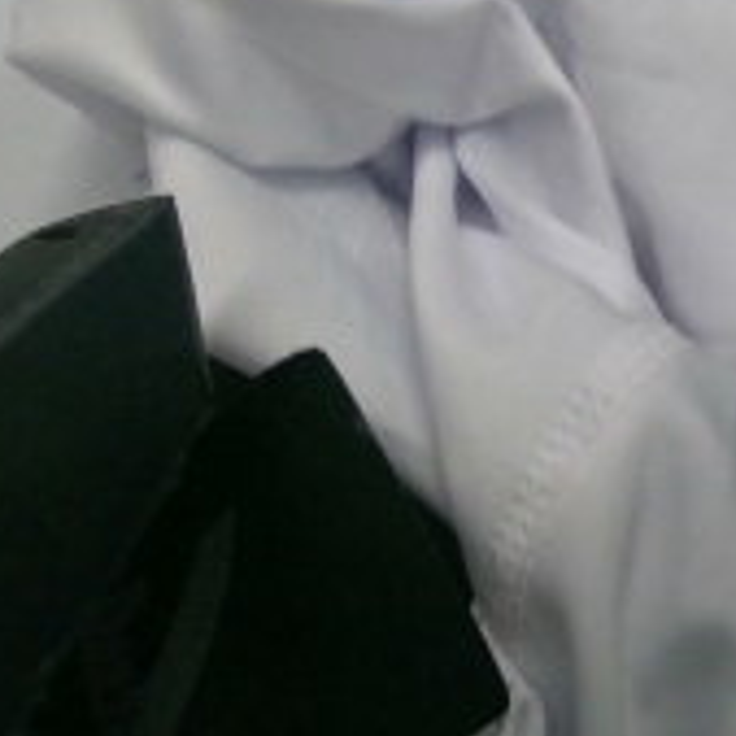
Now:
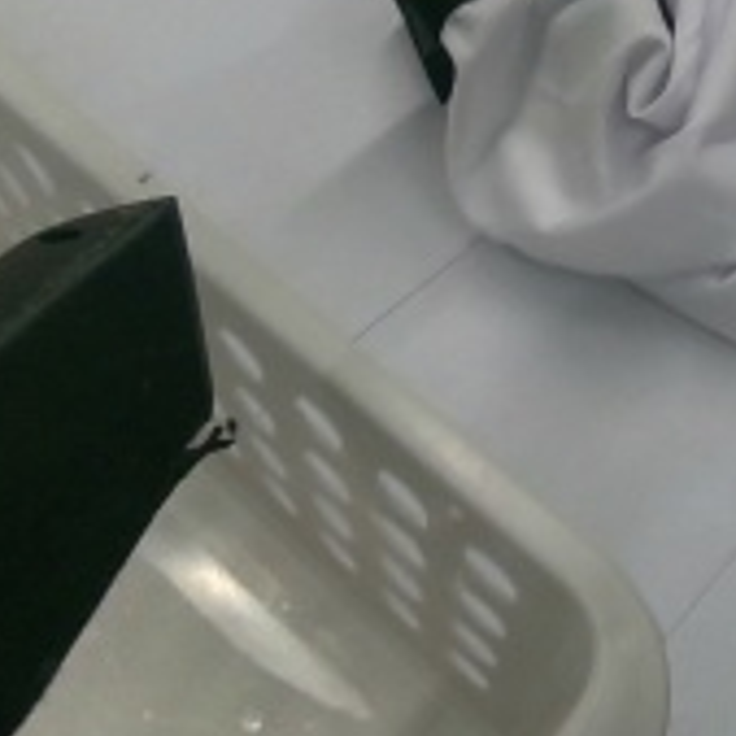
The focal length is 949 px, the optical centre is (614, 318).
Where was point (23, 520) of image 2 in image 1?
on the gripper
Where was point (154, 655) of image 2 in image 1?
out of view
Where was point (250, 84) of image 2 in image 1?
out of view
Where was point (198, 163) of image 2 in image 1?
out of view
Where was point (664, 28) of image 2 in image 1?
out of view
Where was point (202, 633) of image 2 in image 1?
out of view
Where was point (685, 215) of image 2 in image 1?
out of view
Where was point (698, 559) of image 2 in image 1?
out of view
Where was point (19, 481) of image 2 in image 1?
on the gripper
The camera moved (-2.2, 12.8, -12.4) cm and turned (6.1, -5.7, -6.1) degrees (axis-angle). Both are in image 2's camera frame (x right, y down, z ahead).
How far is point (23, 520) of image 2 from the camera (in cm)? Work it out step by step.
In image 1: it moves with the camera, so can't triangulate
Estimated depth ≈ 6.3 cm
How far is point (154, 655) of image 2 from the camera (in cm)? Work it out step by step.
In image 1: out of view, so can't triangulate
Estimated depth ≈ 16.9 cm
